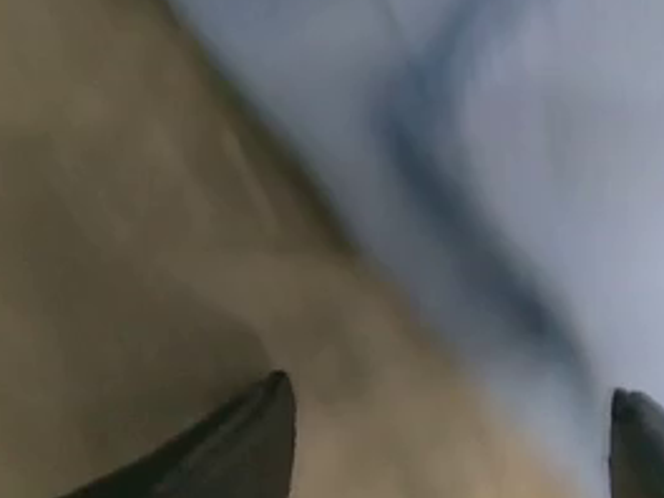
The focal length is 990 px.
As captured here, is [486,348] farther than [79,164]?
Yes

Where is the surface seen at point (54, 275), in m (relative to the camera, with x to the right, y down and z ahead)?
(-0.035, 0.004, 0.134)

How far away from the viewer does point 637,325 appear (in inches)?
7.46

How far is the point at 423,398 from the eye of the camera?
176 millimetres

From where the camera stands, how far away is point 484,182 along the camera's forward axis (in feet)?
0.51

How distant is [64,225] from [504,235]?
0.07 metres

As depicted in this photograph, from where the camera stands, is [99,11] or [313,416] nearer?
[99,11]

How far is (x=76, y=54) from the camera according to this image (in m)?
0.12

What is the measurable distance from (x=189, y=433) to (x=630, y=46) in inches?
3.54

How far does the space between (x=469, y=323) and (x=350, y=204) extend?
1.41 inches

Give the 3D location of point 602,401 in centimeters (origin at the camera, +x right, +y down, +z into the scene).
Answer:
(5.6, 3.2, 19.9)

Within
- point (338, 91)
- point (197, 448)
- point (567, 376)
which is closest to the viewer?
point (197, 448)

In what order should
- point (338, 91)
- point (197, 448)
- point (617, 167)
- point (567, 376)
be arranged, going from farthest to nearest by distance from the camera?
1. point (567, 376)
2. point (617, 167)
3. point (338, 91)
4. point (197, 448)

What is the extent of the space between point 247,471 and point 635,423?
50mm

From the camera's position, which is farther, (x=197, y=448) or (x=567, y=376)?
(x=567, y=376)

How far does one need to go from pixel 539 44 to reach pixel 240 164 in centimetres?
4.8

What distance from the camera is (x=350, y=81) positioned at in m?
0.14

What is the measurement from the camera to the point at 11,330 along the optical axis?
13.5 centimetres

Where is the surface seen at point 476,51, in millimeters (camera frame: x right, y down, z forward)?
(21, -28, 142)

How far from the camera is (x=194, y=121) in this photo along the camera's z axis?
0.13 meters

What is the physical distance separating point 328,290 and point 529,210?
0.120ft

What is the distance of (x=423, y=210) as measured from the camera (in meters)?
0.15

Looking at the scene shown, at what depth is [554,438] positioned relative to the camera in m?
0.20
